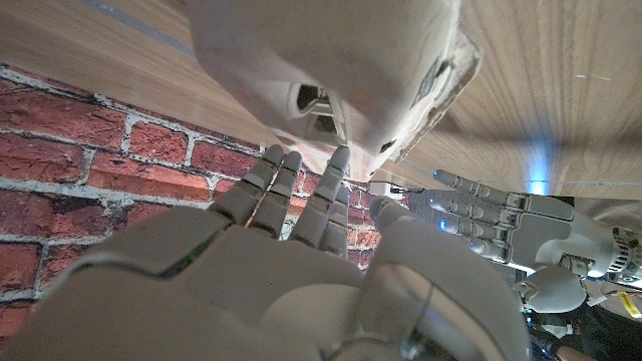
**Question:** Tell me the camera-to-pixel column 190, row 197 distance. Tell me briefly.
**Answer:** Approximately 45.0cm.

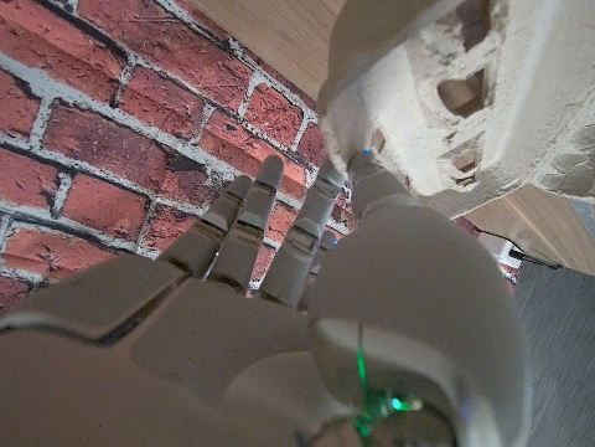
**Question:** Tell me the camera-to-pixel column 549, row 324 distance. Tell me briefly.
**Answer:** Approximately 158.3cm.

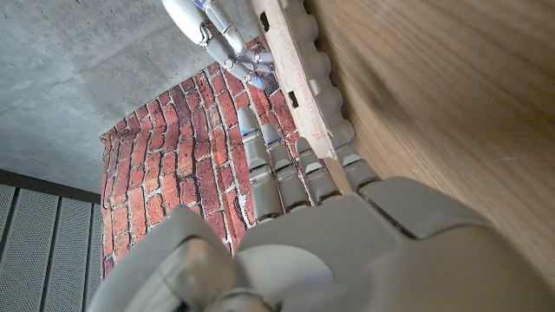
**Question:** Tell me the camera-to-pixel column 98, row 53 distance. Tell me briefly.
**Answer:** Approximately 81.1cm.

